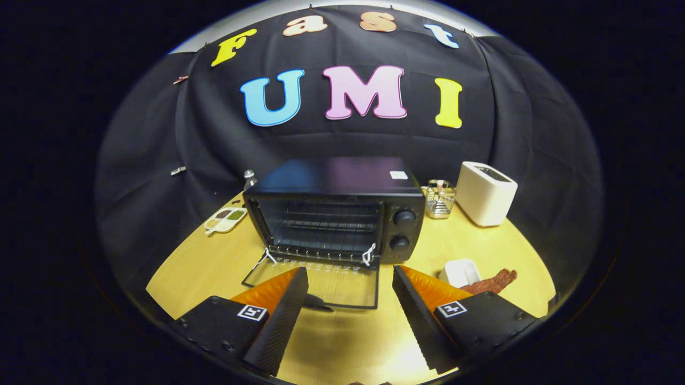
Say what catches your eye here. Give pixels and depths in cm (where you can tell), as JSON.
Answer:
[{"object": "black toaster oven", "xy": [342, 211], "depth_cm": 43.3}, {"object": "yellow table", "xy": [492, 248], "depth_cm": 31.2}, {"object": "wire rack", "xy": [321, 227]}, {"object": "small white dish", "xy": [460, 271], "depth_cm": 26.0}, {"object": "small metal wire holder", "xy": [440, 199]}, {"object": "white pop-up toaster", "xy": [486, 193], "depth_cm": 36.7}]

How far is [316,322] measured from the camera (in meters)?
0.22

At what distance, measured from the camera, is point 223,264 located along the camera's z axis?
1.116 ft

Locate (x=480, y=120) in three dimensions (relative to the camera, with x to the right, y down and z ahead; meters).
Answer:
(0.709, -0.488, 0.633)

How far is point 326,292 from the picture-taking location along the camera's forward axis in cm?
28.2

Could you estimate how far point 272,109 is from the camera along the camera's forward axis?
636mm

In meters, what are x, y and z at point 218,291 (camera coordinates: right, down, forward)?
(-0.295, 0.239, 0.260)

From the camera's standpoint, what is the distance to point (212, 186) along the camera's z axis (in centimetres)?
74.7

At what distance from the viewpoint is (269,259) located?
1.190ft

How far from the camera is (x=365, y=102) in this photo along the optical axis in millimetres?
638

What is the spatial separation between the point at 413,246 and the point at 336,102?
2.259 ft

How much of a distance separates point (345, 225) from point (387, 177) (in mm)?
175

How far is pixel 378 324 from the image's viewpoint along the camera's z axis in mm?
208

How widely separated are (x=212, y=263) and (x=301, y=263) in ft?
0.88

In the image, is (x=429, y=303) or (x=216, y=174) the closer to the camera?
(x=429, y=303)

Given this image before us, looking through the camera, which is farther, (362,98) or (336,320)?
(362,98)

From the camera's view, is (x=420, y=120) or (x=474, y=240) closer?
(x=474, y=240)

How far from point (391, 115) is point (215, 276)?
899 mm
